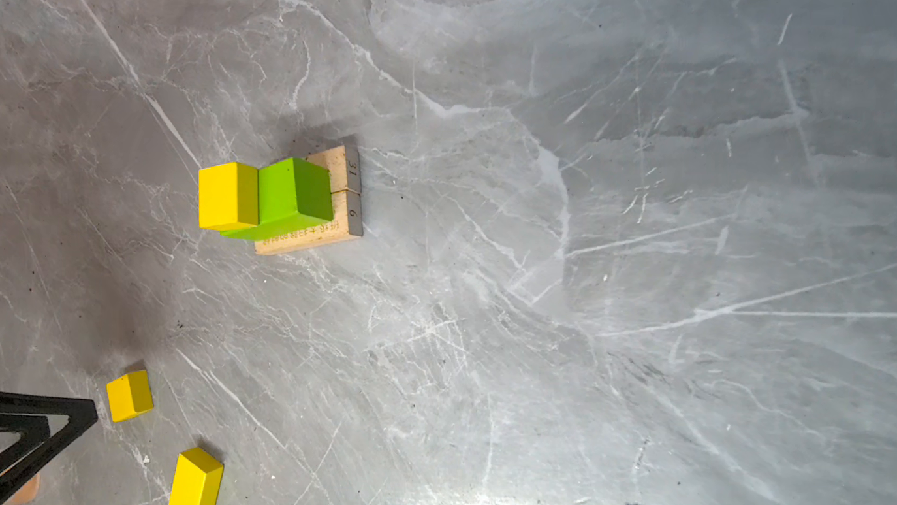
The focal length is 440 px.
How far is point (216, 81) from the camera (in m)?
0.325
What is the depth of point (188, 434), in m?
0.331
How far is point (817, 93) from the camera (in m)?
0.176
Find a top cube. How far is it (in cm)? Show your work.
Pixel: (228, 196)
Edge pixels: (198, 197), (258, 197)
Span in pixels = 258 - 198 = 60 px
Physical span ≈ 3.3 cm
Distance from the camera = focal length × physical span / span in pixels = 440 × 3.3 / 60 = 24.2 cm
